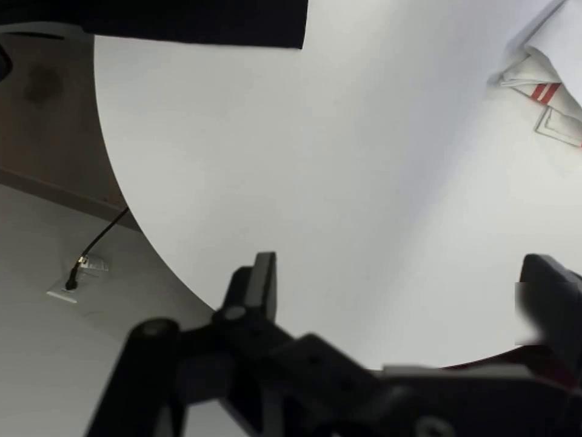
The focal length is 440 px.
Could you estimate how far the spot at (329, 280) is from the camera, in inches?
28 inches
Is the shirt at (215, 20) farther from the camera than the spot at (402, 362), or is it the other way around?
The spot at (402, 362)
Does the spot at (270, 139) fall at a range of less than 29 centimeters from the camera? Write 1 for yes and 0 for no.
0
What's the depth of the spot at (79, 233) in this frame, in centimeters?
130 centimeters
